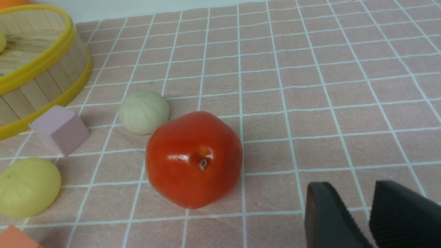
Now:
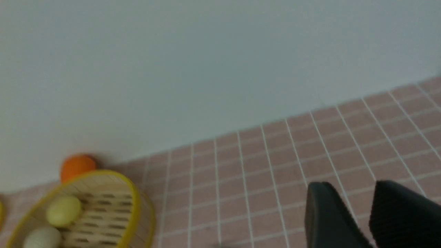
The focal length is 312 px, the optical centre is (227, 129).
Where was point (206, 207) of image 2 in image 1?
[155, 66]
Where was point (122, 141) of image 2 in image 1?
out of view
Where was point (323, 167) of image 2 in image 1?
[298, 43]
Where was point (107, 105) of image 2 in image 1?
out of view
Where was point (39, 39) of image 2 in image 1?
out of view
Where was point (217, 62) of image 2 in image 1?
out of view
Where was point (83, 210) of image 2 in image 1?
[7, 49]
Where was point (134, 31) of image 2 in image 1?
out of view
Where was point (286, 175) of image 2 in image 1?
[255, 47]
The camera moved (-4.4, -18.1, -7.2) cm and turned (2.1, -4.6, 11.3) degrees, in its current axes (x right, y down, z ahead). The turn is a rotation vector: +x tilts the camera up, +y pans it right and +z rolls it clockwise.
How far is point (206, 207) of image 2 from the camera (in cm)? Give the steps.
Match in image 1: (155, 66)
Lens distortion: small
With the camera's turn undone = (155, 66) rotated by (-2.1, 4.6, -11.3) degrees = (172, 91)
Shift in y = 91 − 207 = -116 px
Pixels from centre = 91 − 129 = -38 px
Depth = (focal length × move down − pixels from centre × move ahead) ÷ shift = (312 × (-18.1) − (-38) × (-7.2)) ÷ (-116) = (-5647.2 − 273.6) ÷ (-116) = -5920.8 ÷ (-116) = 51.0 cm
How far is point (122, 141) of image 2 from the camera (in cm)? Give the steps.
Match in image 1: out of view, so can't triangulate
Estimated depth ≈ 61.3 cm
